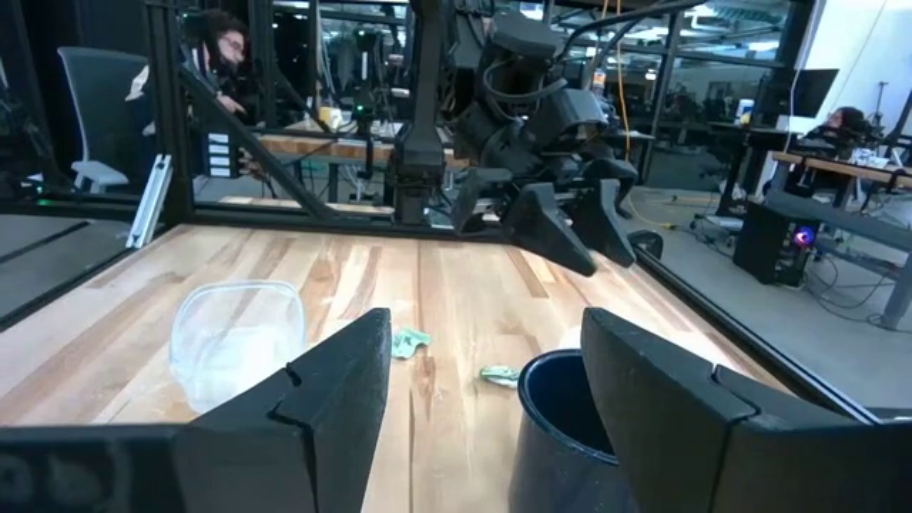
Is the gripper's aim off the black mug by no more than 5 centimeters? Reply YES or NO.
NO

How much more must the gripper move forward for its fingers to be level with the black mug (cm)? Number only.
4.3

